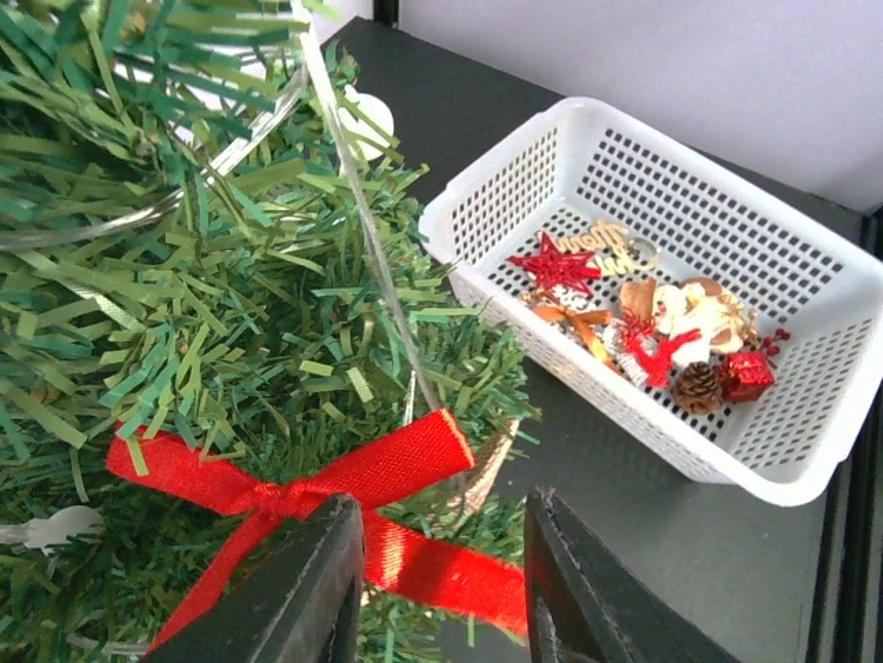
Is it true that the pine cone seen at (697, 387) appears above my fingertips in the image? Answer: yes
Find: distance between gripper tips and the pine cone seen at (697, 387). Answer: 419 millimetres
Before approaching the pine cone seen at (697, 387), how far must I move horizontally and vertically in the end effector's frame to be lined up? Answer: right by 208 millimetres, down by 166 millimetres
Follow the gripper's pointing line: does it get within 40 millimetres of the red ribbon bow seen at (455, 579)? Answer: yes
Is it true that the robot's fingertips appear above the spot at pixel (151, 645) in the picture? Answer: yes
